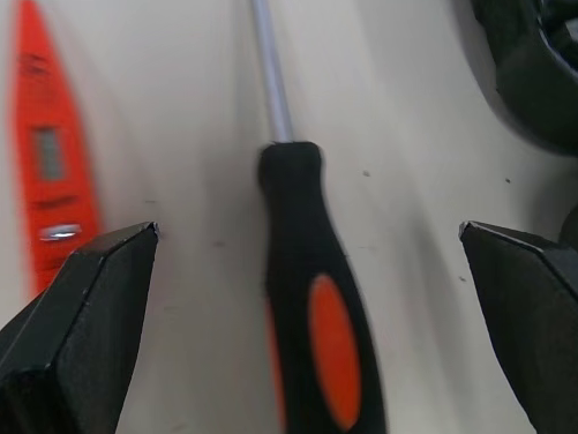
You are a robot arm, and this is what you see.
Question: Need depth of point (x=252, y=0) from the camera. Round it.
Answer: 0.14 meters

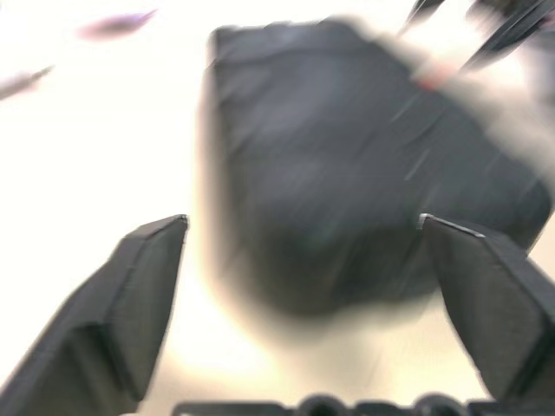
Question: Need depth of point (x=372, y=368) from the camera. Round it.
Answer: 0.13 meters

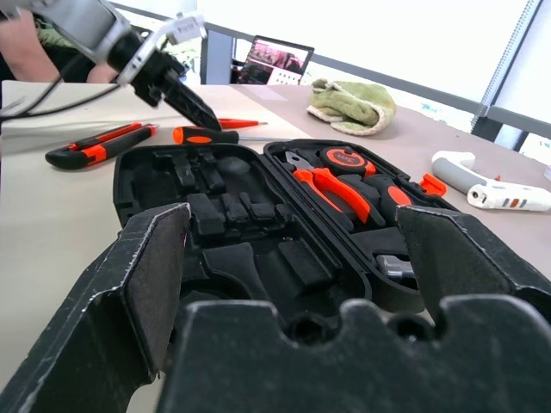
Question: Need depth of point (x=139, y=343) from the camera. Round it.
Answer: 0.06 meters

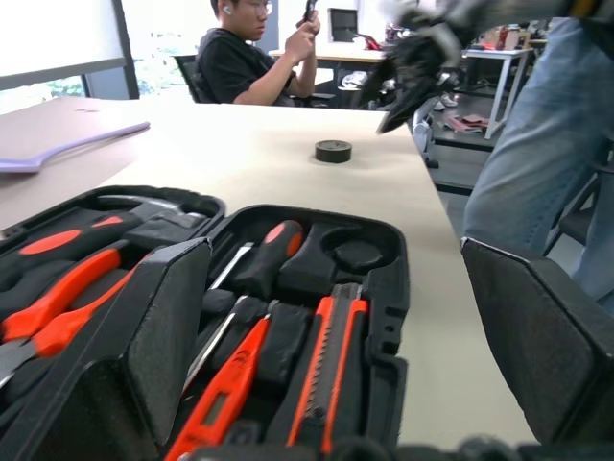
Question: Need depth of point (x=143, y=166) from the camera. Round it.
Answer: 0.46 meters

